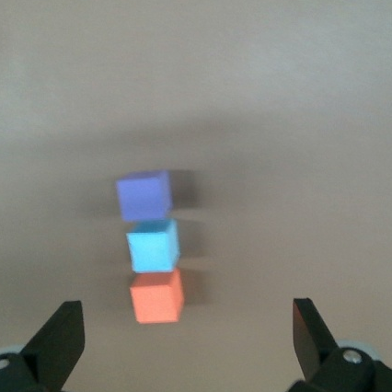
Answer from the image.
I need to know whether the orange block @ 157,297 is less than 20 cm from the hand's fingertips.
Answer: No.
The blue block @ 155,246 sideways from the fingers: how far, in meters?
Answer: 0.070 m left.
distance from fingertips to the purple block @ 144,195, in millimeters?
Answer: About 353 mm.
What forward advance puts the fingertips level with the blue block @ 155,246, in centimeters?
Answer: About 35.2 cm.
